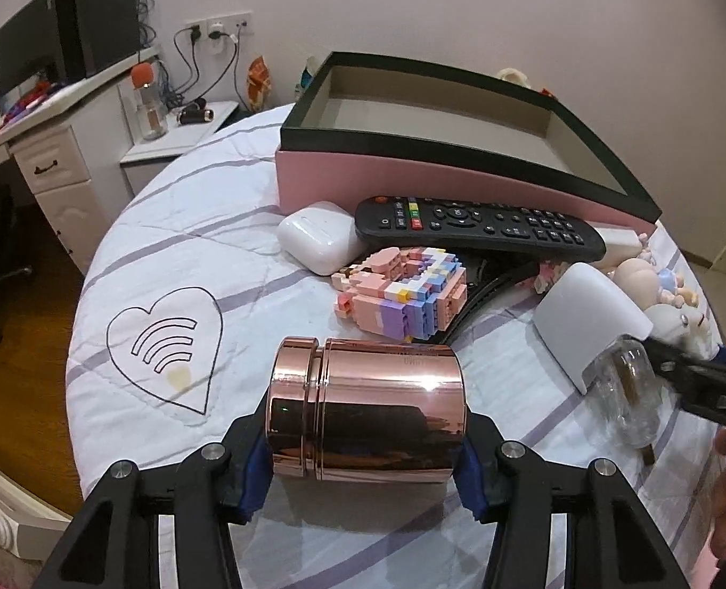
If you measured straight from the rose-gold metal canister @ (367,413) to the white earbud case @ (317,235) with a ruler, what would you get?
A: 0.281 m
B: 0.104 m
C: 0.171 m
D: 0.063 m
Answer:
B
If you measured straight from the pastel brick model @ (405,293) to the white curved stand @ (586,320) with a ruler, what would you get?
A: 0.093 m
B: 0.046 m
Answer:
A
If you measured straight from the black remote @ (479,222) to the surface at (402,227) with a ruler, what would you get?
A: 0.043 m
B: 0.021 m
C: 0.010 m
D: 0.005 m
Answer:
A
